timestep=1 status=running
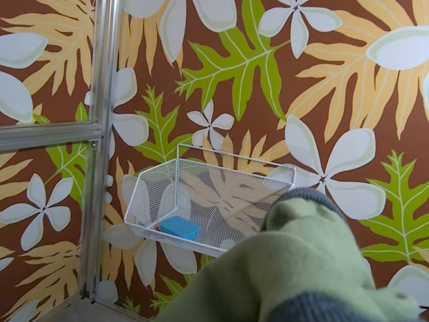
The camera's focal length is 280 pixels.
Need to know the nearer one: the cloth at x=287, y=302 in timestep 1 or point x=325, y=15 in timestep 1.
cloth at x=287, y=302 in timestep 1

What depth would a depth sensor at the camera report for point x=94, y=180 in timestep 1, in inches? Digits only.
28.1

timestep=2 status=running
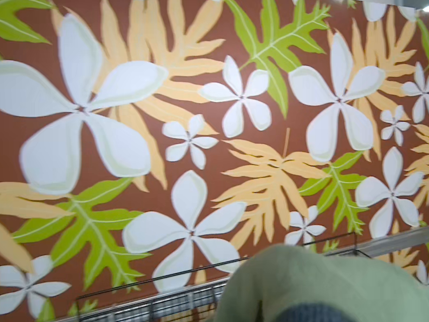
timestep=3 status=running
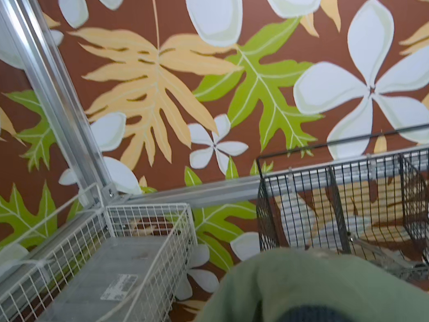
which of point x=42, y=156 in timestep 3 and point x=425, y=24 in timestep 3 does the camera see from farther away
point x=42, y=156 in timestep 3

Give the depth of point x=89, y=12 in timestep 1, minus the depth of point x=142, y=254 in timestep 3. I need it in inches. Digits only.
6.9

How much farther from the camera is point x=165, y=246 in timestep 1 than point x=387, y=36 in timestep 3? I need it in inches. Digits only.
13.5

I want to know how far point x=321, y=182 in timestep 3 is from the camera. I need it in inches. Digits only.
16.5

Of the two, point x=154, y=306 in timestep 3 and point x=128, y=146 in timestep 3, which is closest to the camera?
point x=154, y=306 in timestep 3

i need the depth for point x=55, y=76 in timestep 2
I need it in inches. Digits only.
20.0

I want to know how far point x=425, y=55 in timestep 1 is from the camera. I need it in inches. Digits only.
15.0

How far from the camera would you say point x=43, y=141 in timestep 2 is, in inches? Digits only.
20.2

